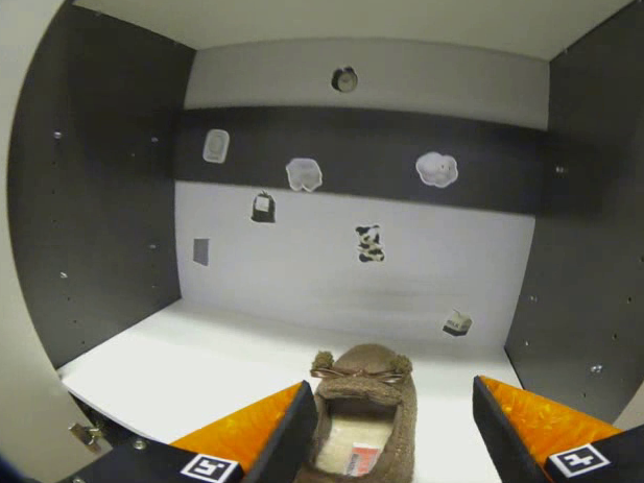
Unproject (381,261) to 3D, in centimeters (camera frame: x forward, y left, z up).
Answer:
(43.6, -7.8, -3.0)

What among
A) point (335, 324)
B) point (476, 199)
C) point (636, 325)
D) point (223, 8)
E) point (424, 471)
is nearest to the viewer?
point (636, 325)

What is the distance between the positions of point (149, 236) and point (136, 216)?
4.7cm

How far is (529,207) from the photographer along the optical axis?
1.195 feet

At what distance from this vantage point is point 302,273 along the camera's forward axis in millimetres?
469

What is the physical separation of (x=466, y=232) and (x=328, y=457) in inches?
13.18

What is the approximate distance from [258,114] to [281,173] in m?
0.101

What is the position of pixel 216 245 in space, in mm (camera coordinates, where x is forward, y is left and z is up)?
(492, 162, -8)

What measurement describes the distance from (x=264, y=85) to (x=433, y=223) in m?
0.314

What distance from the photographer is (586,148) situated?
0.772 feet

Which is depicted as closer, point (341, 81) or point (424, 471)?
point (424, 471)

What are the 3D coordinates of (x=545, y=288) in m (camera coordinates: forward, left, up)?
(0.316, -0.252, -0.065)

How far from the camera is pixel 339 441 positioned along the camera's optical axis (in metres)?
0.215

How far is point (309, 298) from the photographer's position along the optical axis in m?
0.478

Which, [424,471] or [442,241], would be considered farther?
[442,241]

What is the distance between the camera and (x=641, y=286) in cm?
14.4

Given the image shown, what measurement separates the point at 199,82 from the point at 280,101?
0.147 m

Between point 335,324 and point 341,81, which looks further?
point 335,324

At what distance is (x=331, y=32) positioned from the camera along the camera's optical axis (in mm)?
349

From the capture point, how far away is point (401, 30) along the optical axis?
31.9cm

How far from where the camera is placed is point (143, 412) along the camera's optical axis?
263mm

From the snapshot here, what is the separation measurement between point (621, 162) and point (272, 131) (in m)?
0.401

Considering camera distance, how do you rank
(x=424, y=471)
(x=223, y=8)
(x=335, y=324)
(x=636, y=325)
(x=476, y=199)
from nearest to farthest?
(x=636, y=325)
(x=424, y=471)
(x=223, y=8)
(x=476, y=199)
(x=335, y=324)
